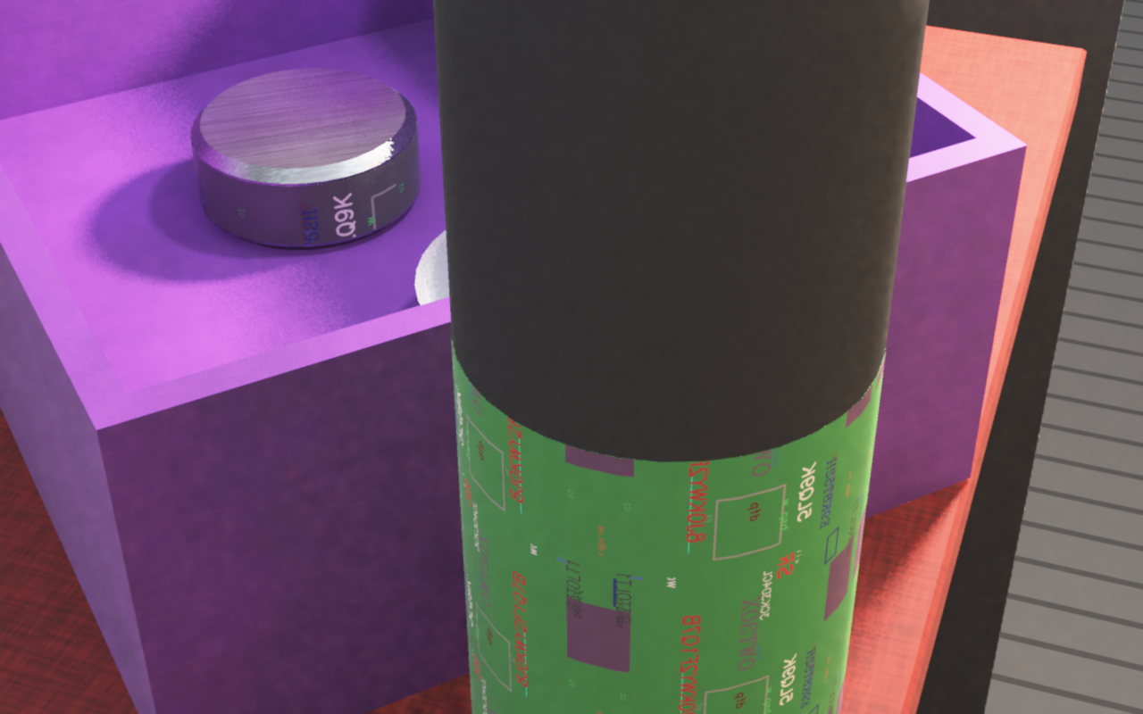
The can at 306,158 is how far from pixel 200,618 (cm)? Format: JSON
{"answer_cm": 25.0}
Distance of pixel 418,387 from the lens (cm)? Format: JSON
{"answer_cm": 43.0}
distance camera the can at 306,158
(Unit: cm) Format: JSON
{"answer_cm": 64.7}
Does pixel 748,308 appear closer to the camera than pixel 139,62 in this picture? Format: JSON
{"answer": true}
